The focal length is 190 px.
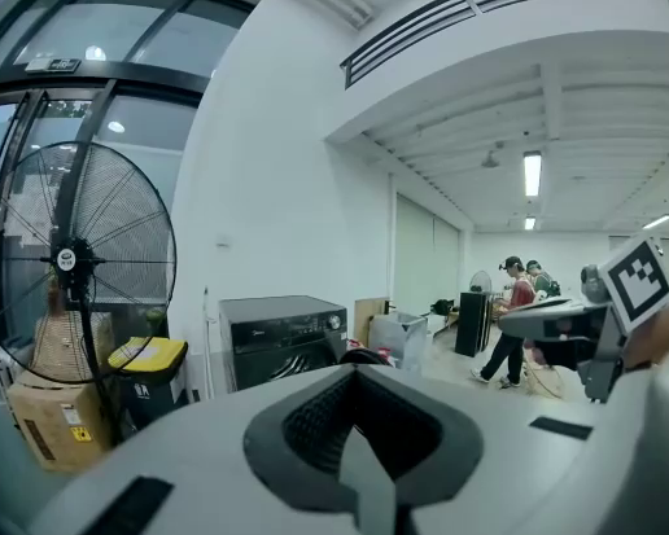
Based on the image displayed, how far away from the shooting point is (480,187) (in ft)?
9.756

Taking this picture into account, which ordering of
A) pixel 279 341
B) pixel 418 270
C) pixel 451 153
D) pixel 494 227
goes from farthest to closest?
pixel 494 227 → pixel 418 270 → pixel 451 153 → pixel 279 341

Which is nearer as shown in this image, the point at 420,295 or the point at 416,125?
the point at 416,125

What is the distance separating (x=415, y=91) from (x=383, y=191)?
146.9 centimetres

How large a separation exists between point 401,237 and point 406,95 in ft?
7.185

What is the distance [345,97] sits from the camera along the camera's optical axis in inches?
64.49

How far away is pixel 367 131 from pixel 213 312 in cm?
250.5

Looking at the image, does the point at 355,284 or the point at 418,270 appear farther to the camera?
the point at 418,270

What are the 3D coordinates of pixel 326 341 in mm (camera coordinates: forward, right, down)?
(980, -47, 382)

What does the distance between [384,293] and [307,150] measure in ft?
6.523

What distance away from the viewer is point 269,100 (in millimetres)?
1468

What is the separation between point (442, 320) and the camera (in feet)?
13.272

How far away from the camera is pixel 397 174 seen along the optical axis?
274.7 centimetres

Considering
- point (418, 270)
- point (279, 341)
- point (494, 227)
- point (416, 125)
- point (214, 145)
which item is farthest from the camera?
point (494, 227)

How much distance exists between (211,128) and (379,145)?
77.76 inches

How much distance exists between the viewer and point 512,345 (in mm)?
1767

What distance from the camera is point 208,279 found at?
1296 millimetres

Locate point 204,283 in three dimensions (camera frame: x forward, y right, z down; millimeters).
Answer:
(1276, -928, 110)

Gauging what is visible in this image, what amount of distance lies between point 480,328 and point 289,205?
3487 mm

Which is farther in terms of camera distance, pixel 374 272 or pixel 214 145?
pixel 374 272

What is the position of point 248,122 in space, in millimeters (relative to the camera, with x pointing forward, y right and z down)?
(1388, -753, -1225)

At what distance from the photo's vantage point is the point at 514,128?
1365 mm

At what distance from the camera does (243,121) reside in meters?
1.359
